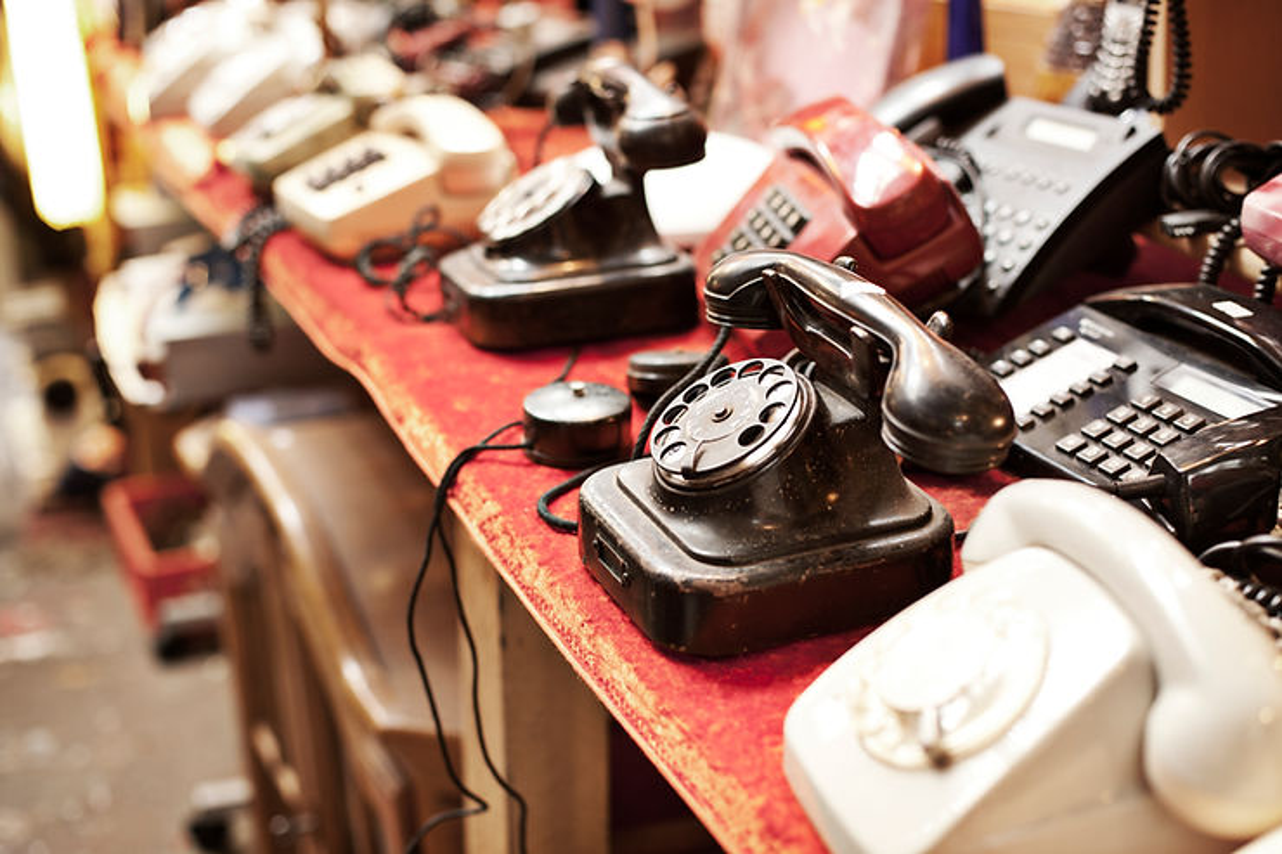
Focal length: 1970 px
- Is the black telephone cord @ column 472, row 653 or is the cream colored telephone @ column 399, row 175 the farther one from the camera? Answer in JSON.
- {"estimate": "cream colored telephone"}
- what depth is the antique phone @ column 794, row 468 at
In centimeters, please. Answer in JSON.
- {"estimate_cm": 108.0}
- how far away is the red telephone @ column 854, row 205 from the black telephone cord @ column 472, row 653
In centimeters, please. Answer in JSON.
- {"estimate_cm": 40.3}
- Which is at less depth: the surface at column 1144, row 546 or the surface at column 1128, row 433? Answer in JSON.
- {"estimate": "surface at column 1144, row 546"}
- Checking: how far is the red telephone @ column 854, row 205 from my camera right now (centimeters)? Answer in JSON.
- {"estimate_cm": 132.6}
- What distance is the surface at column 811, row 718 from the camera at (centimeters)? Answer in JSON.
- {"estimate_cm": 98.4}
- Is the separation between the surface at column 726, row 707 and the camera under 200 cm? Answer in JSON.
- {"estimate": true}
